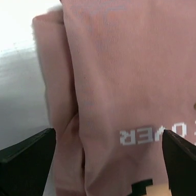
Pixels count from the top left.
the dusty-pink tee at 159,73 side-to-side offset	1.5 in to the right
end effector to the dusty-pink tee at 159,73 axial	1.2 in
